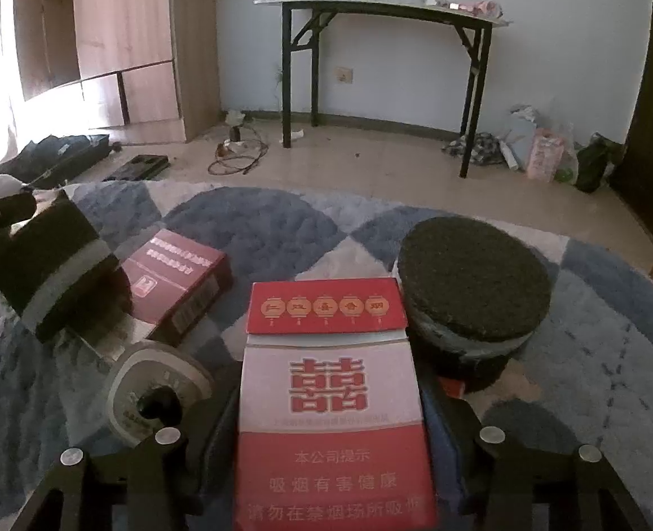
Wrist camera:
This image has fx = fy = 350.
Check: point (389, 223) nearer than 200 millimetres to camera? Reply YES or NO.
NO
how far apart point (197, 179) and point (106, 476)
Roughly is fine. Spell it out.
one thousand four hundred twenty-four millimetres
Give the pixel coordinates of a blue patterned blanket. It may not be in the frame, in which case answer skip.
(606, 401)
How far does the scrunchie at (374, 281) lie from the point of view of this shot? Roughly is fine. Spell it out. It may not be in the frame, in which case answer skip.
skip
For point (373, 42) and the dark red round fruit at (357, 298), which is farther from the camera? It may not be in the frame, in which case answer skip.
skip
